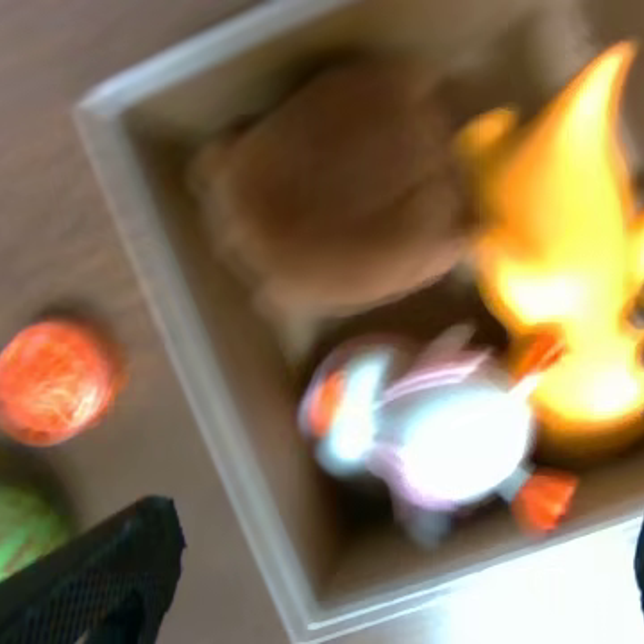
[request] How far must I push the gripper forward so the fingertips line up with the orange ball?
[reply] Approximately 6.1 inches.
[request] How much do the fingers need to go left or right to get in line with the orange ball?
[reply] 6.2 inches left.
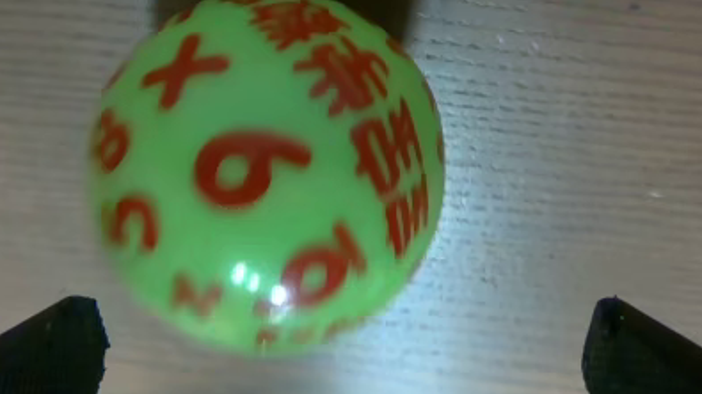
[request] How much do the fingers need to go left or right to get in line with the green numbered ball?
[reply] 0.3 inches left.
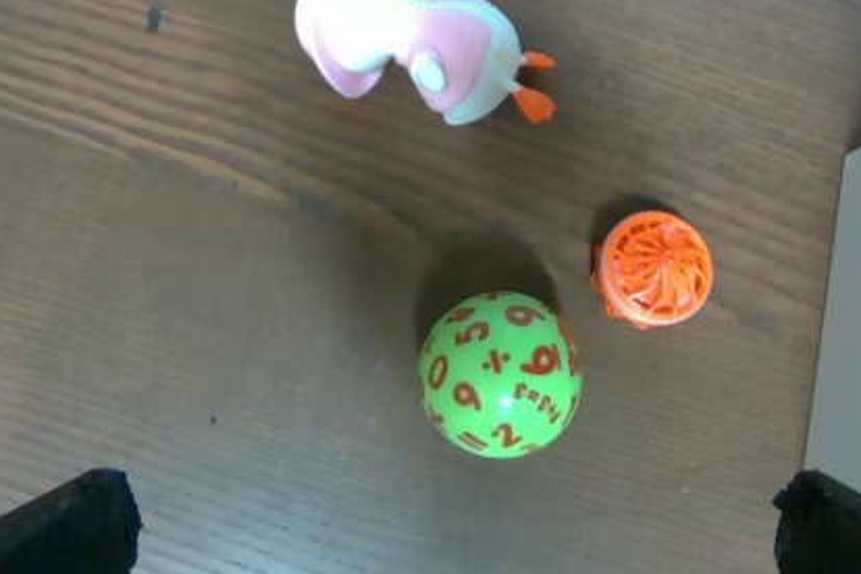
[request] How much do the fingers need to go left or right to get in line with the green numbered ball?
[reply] 0.8 inches right.
